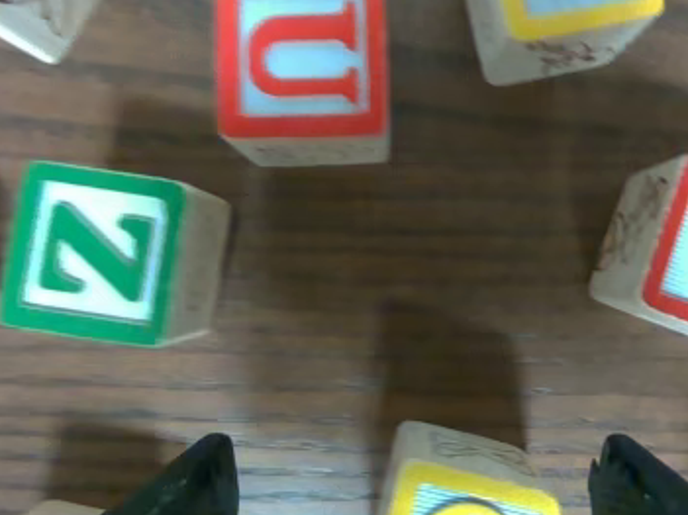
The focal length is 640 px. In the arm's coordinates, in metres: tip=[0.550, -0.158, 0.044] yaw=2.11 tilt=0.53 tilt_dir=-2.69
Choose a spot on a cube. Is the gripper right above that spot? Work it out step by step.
Cube: pixel (469, 508)
Spot straight below the gripper: (397, 427)
Offset right in the picture ≈ 0.012 m
Offset up in the picture ≈ -0.011 m
Picture right, in the arm's axes = (cos(yaw), sin(yaw)) = (cos(2.11), sin(2.11)) = (-0.513, 0.858)
Picture up, in the arm's axes = (-sin(yaw), cos(yaw)) = (-0.858, -0.513)
Move = offset right * picture right + offset up * picture up = 0.012 * (-0.513, 0.858) + (-0.011) * (-0.858, -0.513) = (0.003, 0.016) m
Goal = tip + move = (0.550, -0.158) + (0.003, 0.016) = (0.553, -0.142) m
Length of the move = sqrt(0.003^2 + 0.016^2) = 0.016 m
Lined up (within 0.02 m)? 0.016 < 0.02, so yes
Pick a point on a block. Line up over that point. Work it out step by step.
Block: pixel (298, 24)
Spot straight below the gripper: (397, 427)
Offset right in the picture ≈ -0.020 m
Offset up in the picture ≈ 0.075 m
Picture right, in the arm's axes = (cos(yaw), sin(yaw)) = (cos(2.11), sin(2.11)) = (-0.513, 0.858)
Picture up, in the arm's axes = (-sin(yaw), cos(yaw)) = (-0.858, -0.513)
Move = offset right * picture right + offset up * picture up = -0.020 * (-0.513, 0.858) + 0.075 * (-0.858, -0.513) = (-0.054, -0.056) m
Goal = tip + move = (0.550, -0.158) + (-0.054, -0.056) = (0.496, -0.214) m
Length of the move = sqrt((-0.054)^2 + (-0.056)^2) = 0.078 m
Lined up before moving (within 0.02 m)? 0.078 >= 0.02, so no
